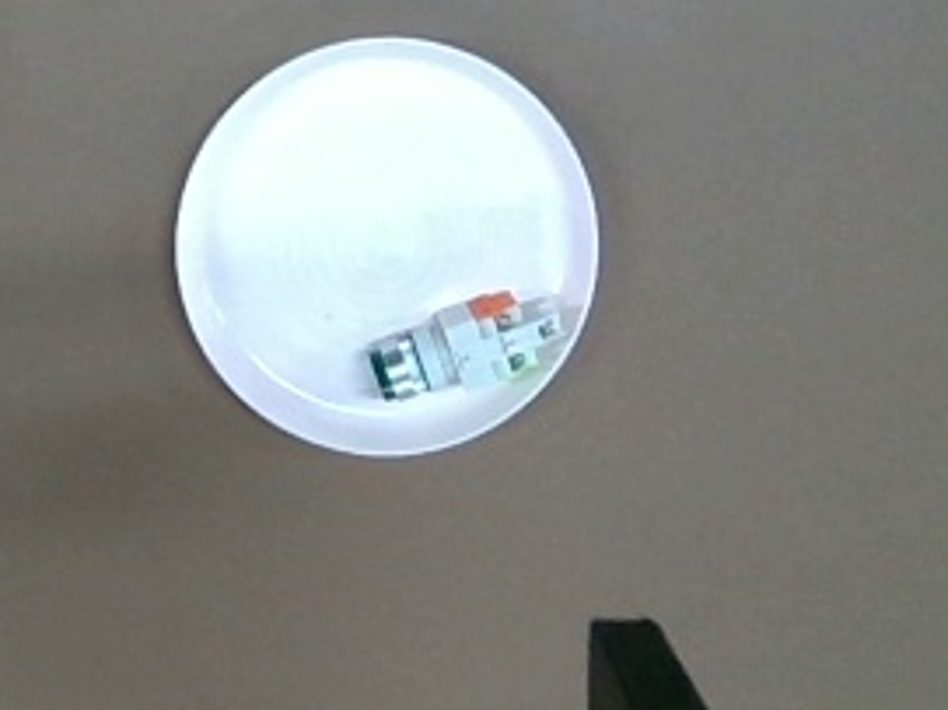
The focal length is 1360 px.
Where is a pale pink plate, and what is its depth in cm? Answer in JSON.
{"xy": [344, 187], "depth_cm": 60.3}
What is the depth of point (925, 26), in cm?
59.7
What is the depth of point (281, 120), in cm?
59.9
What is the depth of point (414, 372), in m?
0.585
